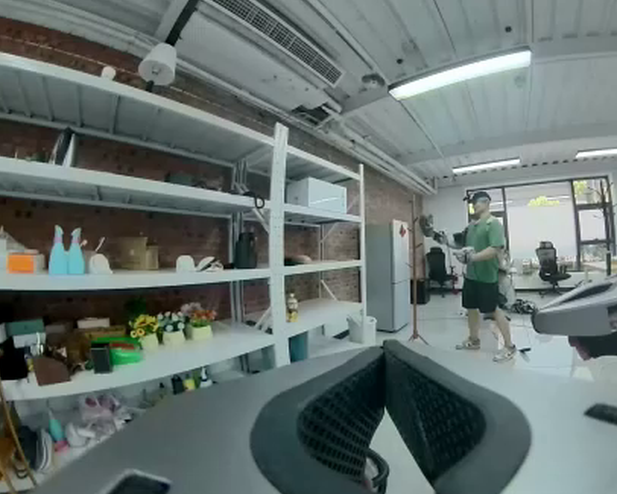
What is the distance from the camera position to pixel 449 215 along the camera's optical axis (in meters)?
5.040

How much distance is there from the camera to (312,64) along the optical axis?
1.599 metres

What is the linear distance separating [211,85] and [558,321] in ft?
8.166

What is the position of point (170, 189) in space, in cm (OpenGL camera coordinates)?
(-67.7, 26.6, -109.7)

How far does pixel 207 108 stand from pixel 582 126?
4.831 m

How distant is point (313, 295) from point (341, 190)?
4.123 ft

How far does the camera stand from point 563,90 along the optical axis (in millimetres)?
1235

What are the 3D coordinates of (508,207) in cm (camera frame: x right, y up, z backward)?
(476.3, 96.3, -415.1)

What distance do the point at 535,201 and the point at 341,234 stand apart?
16.195 ft

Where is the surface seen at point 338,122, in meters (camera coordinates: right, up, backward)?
(0.270, 1.386, -2.370)

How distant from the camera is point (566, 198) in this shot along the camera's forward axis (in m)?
3.082

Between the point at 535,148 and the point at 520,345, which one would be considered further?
the point at 535,148

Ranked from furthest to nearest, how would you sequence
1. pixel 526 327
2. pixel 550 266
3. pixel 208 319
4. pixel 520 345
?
pixel 550 266, pixel 526 327, pixel 520 345, pixel 208 319

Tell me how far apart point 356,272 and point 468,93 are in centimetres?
280.0

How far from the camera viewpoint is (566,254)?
3.138 meters

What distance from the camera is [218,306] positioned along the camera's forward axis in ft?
6.324

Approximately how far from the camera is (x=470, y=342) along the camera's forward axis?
2.051 metres

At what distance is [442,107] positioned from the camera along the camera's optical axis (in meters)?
2.286

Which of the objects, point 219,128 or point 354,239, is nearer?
point 219,128

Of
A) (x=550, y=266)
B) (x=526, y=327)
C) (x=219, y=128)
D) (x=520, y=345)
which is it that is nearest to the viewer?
(x=219, y=128)

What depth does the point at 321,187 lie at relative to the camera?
189.6 cm

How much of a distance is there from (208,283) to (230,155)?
1010mm
